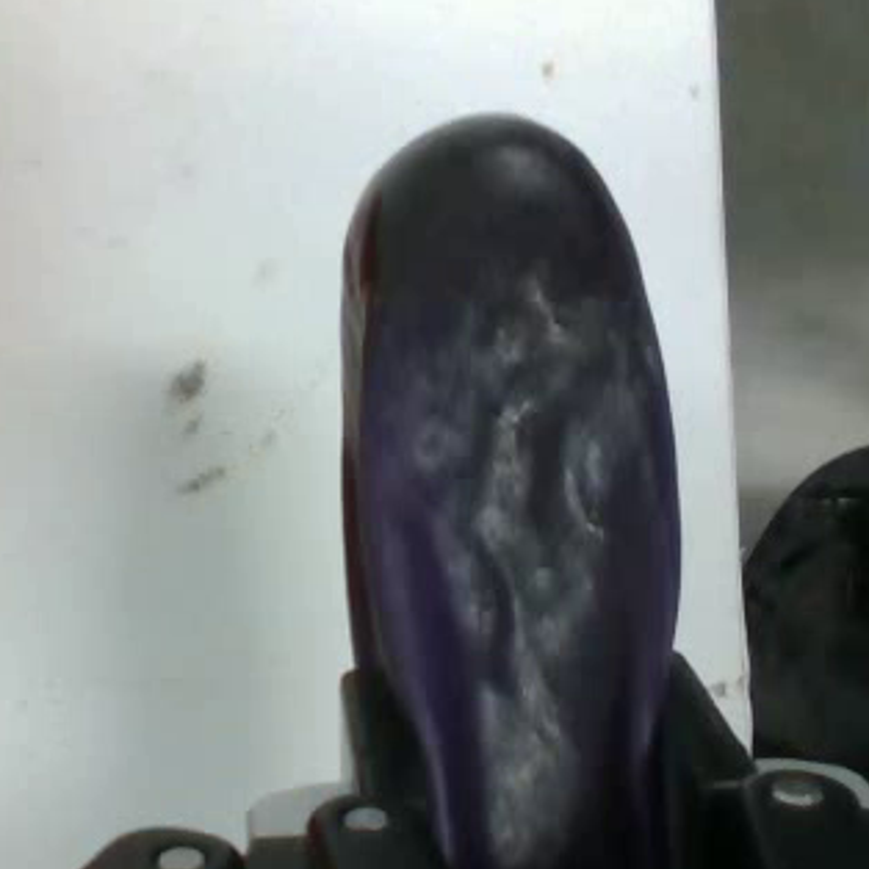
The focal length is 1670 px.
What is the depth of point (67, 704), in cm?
30.7
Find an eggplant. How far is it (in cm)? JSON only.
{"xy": [524, 571], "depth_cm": 17.2}
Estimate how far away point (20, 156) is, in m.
0.337
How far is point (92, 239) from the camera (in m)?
0.334
